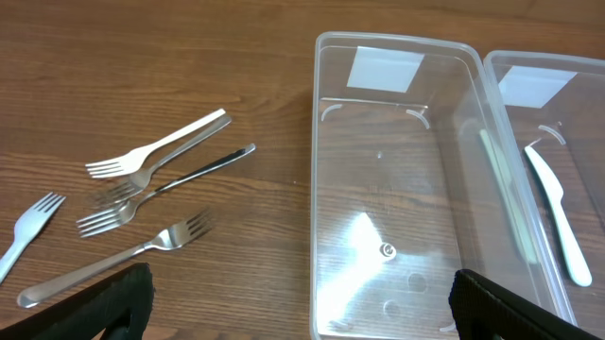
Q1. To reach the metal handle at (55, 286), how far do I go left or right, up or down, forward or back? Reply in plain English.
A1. Approximately 234 mm left, 152 mm down and 138 mm forward.

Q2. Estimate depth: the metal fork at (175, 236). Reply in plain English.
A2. Roughly 315 mm.

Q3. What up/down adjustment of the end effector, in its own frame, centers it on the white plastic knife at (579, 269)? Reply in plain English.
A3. The gripper's vertical error to the white plastic knife at (579, 269), expressed in its own frame, is 167 mm down.

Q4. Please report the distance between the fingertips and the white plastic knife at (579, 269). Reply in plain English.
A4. That's about 383 mm.

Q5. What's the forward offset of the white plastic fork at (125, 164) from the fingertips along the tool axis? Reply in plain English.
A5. Close to 244 mm.

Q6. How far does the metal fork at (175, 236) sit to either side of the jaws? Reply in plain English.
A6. Roughly 132 mm left for the metal fork at (175, 236).

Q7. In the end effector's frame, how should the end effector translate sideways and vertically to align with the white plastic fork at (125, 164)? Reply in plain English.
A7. Aligning the claw with the white plastic fork at (125, 164) in the gripper's own frame takes 203 mm left and 75 mm down.

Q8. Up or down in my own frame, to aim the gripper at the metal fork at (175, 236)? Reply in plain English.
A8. In gripper coordinates, the vertical direction toward the metal fork at (175, 236) is down.

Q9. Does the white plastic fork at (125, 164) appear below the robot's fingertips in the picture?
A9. No.

